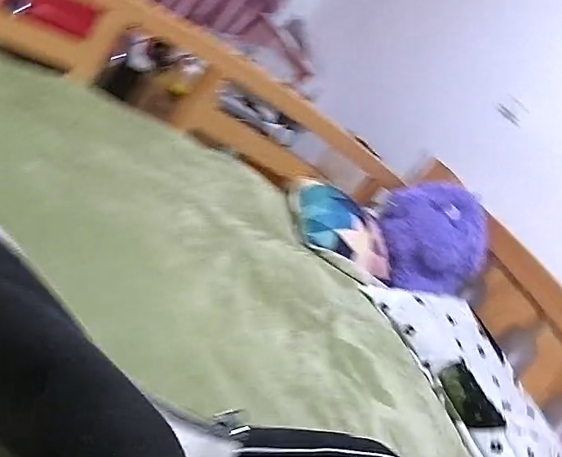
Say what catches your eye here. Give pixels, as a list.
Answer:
- pants (34, 355)

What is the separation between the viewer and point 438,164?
5.392 ft

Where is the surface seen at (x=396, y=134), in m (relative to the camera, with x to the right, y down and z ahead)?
(0.460, -0.381, 1.935)

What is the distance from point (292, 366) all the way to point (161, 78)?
1.469 m

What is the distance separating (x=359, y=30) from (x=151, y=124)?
1603 mm

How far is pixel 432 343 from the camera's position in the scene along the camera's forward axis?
3.681ft

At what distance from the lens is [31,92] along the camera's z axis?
2.698 feet

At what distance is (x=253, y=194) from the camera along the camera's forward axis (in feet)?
3.892

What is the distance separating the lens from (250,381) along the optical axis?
1.785ft

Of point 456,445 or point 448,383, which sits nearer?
point 456,445

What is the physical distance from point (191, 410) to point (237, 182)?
0.778 m

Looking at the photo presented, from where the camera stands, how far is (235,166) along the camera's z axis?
4.064 ft

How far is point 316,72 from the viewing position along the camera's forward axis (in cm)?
242.9

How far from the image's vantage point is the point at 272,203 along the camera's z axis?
1244mm

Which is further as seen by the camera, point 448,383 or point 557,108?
point 557,108

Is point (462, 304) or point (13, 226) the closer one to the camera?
point (13, 226)

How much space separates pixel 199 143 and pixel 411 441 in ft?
2.738

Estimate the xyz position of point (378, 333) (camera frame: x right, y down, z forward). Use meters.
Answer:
(0.210, 0.211, 1.040)
